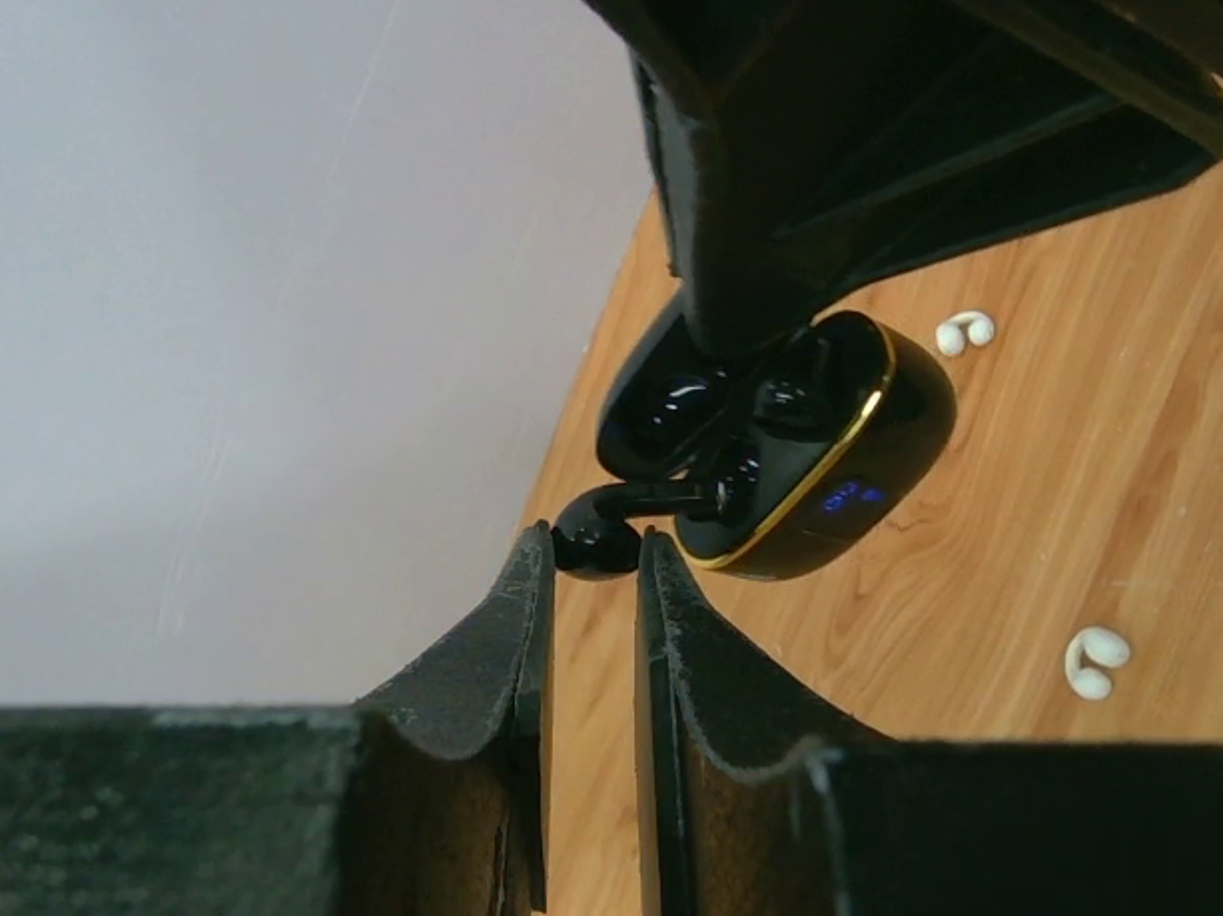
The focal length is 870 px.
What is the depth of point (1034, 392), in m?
0.397
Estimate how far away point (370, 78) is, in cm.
56.9
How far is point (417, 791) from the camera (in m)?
0.041
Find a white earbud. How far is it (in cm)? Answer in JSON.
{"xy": [1096, 645], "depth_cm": 33.5}
